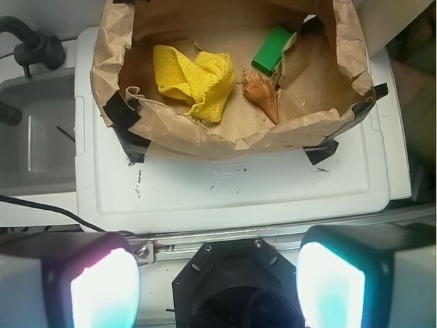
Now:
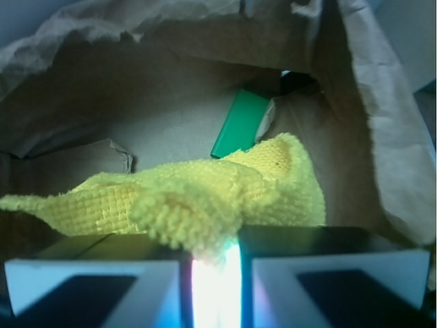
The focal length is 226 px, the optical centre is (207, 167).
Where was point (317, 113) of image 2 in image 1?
[320, 47]
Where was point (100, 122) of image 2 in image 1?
[185, 31]
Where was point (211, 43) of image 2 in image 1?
out of view
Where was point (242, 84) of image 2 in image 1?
[278, 23]
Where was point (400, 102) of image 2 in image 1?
[350, 19]
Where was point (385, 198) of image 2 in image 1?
[337, 57]
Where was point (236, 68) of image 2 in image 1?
[277, 11]
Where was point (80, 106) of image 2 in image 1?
[179, 16]
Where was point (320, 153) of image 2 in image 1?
[318, 72]
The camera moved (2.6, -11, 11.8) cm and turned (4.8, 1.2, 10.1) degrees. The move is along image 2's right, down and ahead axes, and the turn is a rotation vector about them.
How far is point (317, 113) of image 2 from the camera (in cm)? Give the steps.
Match in image 1: (320, 47)
Lens distortion: too large to triangulate
Depth ≈ 17.4 cm
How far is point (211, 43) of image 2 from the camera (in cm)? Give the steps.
Match in image 1: out of view, so can't triangulate
Depth ≈ 12.8 cm
